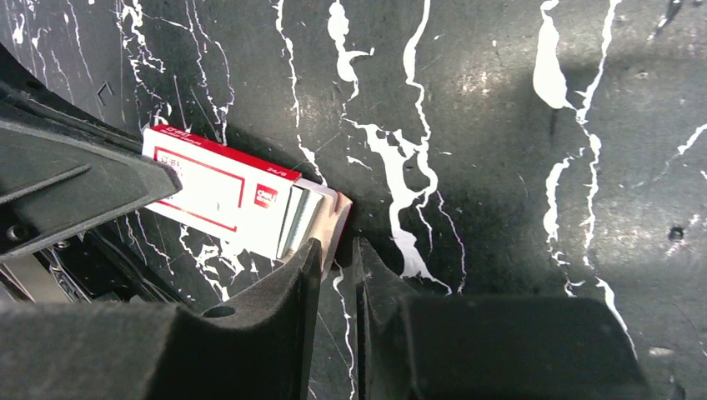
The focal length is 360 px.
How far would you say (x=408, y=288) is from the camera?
0.092 metres

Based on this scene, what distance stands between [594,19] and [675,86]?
0.093 feet

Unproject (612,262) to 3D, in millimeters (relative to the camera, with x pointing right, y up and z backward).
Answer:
(82, -19, -114)

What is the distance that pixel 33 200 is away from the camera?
154mm

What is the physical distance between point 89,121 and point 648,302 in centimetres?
22.6

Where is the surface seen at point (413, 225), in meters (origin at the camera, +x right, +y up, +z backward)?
(0.023, -0.008, -0.141)

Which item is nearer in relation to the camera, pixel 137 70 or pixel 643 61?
pixel 643 61

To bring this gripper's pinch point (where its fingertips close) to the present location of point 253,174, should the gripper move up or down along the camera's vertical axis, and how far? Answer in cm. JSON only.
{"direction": "up", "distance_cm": 3.0}

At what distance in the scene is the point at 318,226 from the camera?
151mm

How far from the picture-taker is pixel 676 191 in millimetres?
102

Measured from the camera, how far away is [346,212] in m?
0.149

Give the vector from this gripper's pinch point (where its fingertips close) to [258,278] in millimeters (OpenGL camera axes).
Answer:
(-41, -21, -36)

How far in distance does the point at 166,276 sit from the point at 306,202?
12.9 cm

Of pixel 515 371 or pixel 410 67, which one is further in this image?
pixel 410 67

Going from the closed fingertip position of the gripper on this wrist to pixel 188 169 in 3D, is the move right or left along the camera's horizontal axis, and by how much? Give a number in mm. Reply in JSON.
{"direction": "left", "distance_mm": 62}

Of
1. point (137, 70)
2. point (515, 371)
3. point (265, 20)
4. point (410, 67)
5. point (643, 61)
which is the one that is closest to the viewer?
point (515, 371)

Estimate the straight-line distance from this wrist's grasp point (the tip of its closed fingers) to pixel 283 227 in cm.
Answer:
2.3

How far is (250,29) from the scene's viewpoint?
152mm

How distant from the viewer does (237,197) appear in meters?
0.152

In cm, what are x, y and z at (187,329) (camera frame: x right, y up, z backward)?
(-1.9, -1.4, -4.1)

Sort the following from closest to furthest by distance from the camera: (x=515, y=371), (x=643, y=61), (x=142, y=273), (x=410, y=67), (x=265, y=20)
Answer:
(x=515, y=371) < (x=643, y=61) < (x=410, y=67) < (x=265, y=20) < (x=142, y=273)

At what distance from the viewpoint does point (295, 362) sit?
0.322 ft

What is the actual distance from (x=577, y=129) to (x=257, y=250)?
0.419 feet

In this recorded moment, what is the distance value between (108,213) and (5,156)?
0.144ft

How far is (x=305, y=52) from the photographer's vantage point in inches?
5.65

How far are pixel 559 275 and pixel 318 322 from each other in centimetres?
10.7

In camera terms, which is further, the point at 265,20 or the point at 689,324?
the point at 265,20
